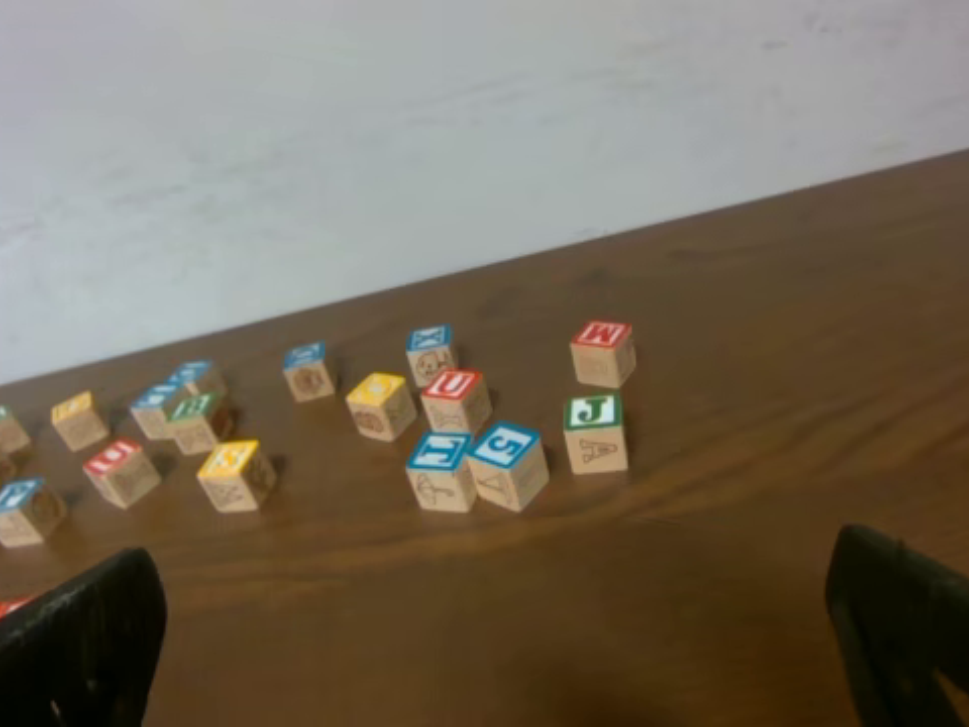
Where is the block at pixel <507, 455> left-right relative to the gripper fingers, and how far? Maybe 1.2cm to the right.
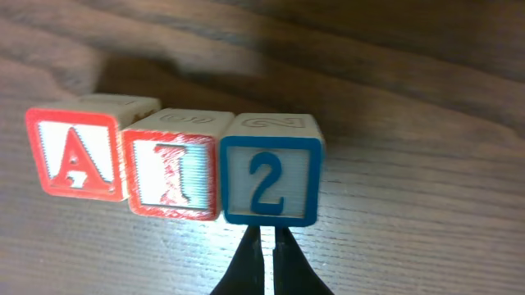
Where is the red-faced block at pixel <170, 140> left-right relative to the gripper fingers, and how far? Maybe 2.6cm to the left.
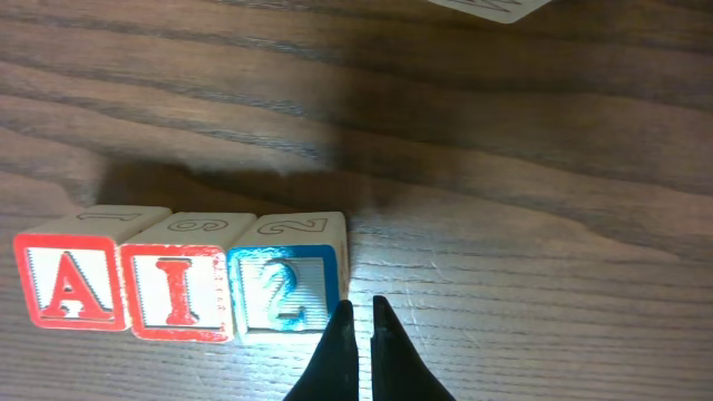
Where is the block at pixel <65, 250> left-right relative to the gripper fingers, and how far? Maybe 7.9cm to the left.
